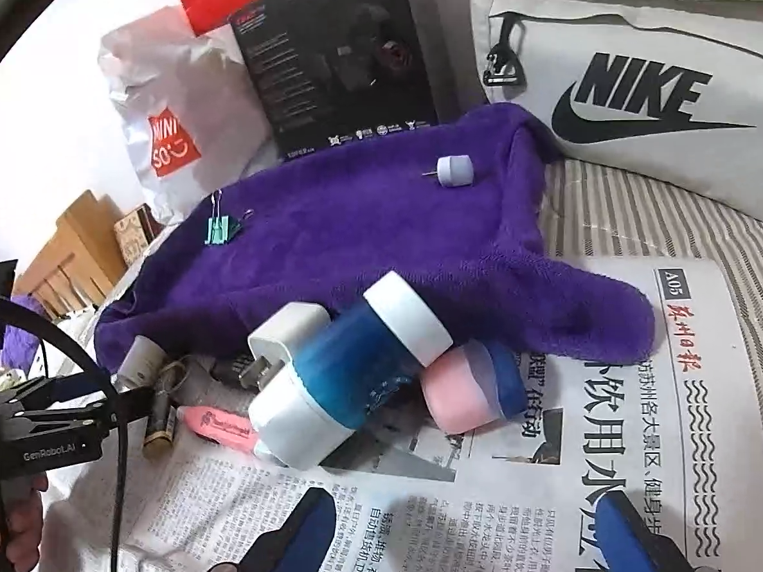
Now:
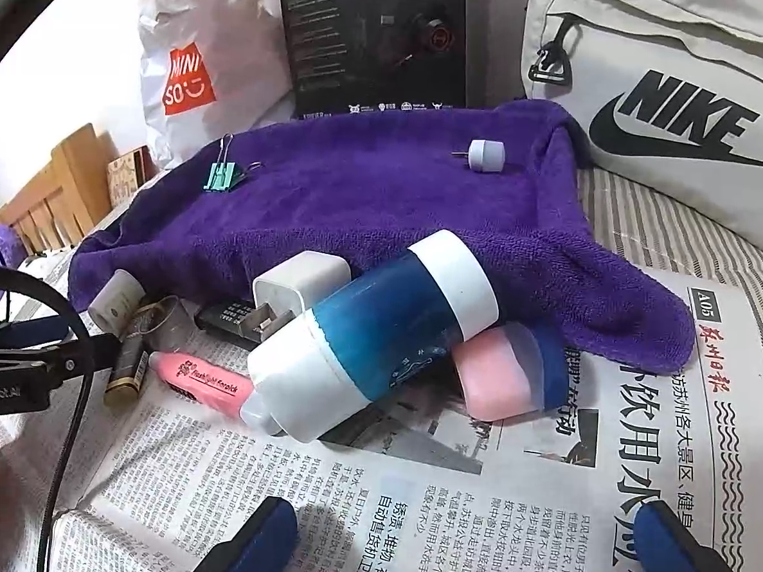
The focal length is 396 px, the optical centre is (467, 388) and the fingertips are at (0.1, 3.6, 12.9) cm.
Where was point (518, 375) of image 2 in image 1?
[475, 391]
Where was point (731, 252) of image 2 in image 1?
[708, 221]
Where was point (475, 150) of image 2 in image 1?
[443, 167]
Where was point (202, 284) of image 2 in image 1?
[212, 340]
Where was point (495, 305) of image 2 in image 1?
[444, 333]
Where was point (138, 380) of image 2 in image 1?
[170, 433]
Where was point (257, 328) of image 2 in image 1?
[259, 376]
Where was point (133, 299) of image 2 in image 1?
[156, 361]
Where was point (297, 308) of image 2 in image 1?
[285, 357]
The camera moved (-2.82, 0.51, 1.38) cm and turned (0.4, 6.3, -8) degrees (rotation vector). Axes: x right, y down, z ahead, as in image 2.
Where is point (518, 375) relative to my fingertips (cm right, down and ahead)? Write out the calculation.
Match in image 1: (475, 391)
Lens distortion: small
With the camera's turn undone = (475, 391) rotated by (-0.4, -6.3, 8) degrees = (431, 392)
Disparity in x = 431 - 518 = -87 px
Pixels from centre = 431 - 467 = -36 px
Depth = (focal length * move right - pixels from centre * move ahead) / disparity = (396 * (-2.82) - (-36) * 1.38) / (-87) = (-1116.72 - (-49.68)) / (-87) = -1067.04 / (-87) = 12.3 cm
Right of the camera = (x - centre x) * depth / focal length = (518 - 467) * 12.3 / 396 = 1.6 cm
Down from the camera = (y - centre y) * depth / focal length = (375 - 388) * 12.3 / 396 = -0.4 cm
From the fingertips = (right, down, depth) - fingertips = (1.6, -0.4, 12.3) - (0.1, 3.6, 12.9) = (1.5, -4.0, -0.6) cm
Between the fingers? no
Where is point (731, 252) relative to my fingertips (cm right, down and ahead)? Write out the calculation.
Match in image 1: (708, 221)
Lens distortion: too large to triangulate
Depth: about 20.8 cm
Right of the camera: about 17.5 cm
Down from the camera: about -9.0 cm
From the fingertips = (right, down, depth) - fingertips = (17.5, -9.0, 20.8) - (0.1, 3.6, 12.9) = (17.4, -12.6, 7.9) cm
Between the fingers? no
